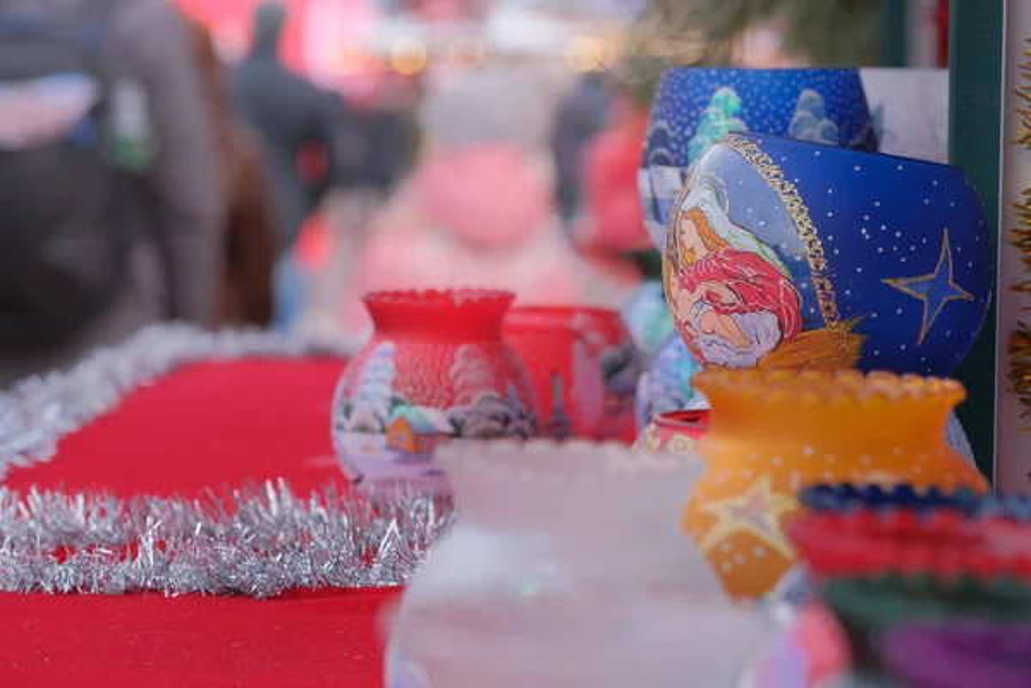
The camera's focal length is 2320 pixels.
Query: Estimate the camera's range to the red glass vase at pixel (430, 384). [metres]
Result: 1.006 meters
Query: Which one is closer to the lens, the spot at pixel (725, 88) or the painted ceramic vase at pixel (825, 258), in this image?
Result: The painted ceramic vase at pixel (825, 258)
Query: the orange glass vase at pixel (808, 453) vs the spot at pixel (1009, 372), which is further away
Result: The spot at pixel (1009, 372)
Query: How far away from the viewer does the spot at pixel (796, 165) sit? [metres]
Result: 0.855 meters
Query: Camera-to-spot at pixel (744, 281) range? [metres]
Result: 0.862 meters
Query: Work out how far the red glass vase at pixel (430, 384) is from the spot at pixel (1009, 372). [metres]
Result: 0.246 meters
